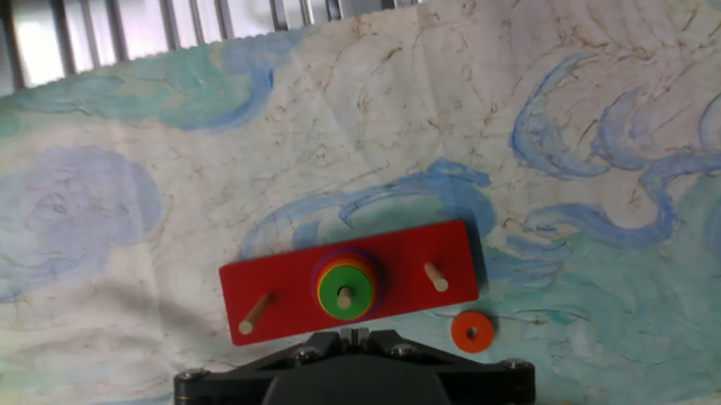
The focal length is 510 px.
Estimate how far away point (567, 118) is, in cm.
36.8
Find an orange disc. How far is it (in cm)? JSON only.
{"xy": [471, 327], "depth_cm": 36.8}
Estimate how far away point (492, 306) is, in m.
0.37
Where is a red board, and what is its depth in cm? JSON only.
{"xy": [274, 275], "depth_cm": 36.3}
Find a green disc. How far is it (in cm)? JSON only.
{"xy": [344, 276], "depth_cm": 32.9}
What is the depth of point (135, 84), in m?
0.37
